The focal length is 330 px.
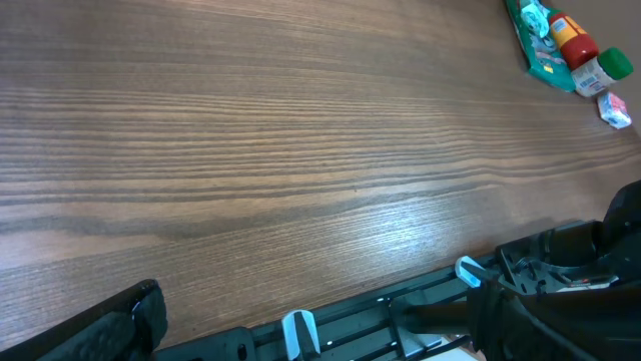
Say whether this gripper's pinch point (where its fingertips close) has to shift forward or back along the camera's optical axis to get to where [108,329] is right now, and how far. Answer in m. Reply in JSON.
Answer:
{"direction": "back", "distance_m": 0.024}

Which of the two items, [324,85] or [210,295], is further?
[324,85]

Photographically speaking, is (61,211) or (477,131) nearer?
(61,211)

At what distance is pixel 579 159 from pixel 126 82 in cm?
71.2

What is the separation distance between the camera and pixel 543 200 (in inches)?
19.44

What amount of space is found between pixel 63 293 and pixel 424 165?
0.386 m

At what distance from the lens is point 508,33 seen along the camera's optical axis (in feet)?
2.214

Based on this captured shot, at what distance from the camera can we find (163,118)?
12.26 inches

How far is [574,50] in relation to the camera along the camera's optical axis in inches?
27.46

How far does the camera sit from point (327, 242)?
0.327 metres

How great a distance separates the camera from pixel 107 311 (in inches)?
2.83

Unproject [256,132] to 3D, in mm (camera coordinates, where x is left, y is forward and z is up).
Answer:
(68, 345, 51)

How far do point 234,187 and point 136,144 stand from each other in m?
0.094

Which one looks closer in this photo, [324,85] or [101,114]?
[101,114]

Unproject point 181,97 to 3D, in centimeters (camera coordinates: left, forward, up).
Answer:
(14.1, 32.8, 8.4)

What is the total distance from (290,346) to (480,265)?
0.790 ft

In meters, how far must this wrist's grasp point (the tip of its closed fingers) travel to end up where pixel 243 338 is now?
0.171

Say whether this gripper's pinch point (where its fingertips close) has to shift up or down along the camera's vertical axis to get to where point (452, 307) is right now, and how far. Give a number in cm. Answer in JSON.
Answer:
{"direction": "down", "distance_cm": 7.0}

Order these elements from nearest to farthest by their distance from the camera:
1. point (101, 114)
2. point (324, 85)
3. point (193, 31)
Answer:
point (101, 114), point (193, 31), point (324, 85)

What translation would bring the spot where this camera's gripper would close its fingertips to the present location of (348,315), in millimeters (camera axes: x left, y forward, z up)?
(-25, 194, -86)

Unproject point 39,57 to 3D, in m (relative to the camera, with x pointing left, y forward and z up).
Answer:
(0.252, 0.288, 0.111)

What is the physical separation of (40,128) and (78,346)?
28.6 centimetres

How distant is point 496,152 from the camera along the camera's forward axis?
1.621ft

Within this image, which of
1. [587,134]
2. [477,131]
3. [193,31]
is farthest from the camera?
[587,134]

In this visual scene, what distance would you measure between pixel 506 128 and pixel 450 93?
0.116 metres

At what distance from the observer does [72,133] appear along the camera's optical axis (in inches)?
10.82

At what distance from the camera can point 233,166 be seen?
12.61 inches
